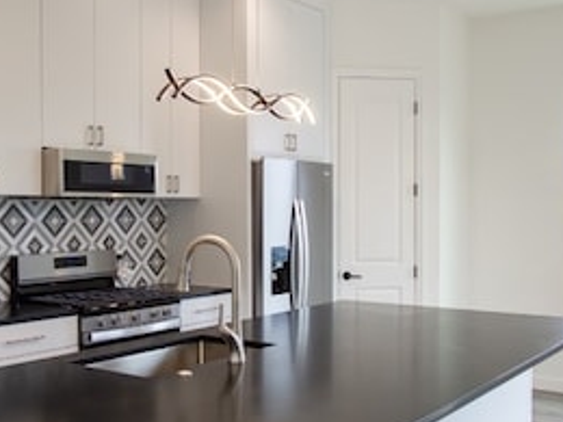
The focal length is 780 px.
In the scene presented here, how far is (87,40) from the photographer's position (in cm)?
401

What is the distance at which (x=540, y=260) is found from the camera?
5.90m

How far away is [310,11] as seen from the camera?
5152mm

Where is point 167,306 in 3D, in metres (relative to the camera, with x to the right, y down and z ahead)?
(-0.61, 0.51, 4.08)

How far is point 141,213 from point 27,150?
3.76ft

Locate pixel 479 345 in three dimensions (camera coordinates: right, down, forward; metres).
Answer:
(0.68, 0.47, 2.73)

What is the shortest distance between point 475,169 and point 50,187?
3536 millimetres

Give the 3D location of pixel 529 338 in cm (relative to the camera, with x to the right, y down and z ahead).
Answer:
(89, 47, 288)

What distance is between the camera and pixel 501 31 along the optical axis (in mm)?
6032

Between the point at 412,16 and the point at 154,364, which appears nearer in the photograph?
the point at 154,364

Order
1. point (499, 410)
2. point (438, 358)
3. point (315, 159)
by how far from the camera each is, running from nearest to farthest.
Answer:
point (438, 358)
point (499, 410)
point (315, 159)

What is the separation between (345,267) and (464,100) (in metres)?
1.66

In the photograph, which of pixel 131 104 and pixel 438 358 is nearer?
pixel 438 358

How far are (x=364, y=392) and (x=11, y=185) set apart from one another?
2.29 m

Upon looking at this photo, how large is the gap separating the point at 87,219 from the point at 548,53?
3.57 m

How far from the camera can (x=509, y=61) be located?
6.00 metres

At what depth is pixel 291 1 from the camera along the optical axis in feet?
16.2

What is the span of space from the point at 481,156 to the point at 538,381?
1.75 meters

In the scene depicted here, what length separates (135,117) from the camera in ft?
14.1

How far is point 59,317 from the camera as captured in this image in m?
3.56

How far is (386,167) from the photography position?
5529 mm

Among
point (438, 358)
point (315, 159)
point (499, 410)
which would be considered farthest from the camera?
point (315, 159)

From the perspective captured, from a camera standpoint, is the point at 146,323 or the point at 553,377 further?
the point at 553,377
